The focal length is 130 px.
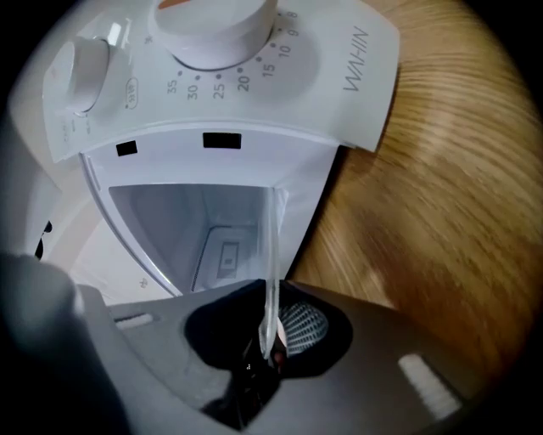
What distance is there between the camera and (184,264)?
24.9 cm

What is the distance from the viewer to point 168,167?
7.5cm

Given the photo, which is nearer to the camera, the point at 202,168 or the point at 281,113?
the point at 281,113

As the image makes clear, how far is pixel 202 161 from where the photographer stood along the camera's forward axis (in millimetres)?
77

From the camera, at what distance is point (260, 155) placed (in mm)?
80

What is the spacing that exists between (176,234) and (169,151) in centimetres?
21.9

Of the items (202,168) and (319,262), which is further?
(319,262)

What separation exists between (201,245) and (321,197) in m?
0.36

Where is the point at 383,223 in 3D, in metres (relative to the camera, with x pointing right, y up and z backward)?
(0.070, -0.005, -0.065)

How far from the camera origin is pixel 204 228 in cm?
38.9

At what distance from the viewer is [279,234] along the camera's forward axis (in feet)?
0.43

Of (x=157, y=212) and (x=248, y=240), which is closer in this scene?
(x=157, y=212)

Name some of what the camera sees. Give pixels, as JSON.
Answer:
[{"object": "dial panel", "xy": [220, 51]}]

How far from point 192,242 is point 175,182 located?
27.9cm

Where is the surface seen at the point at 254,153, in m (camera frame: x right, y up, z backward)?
(-0.012, 0.041, -0.079)

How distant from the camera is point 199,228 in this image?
1.188 feet

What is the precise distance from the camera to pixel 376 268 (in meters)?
0.07

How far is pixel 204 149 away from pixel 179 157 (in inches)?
0.79
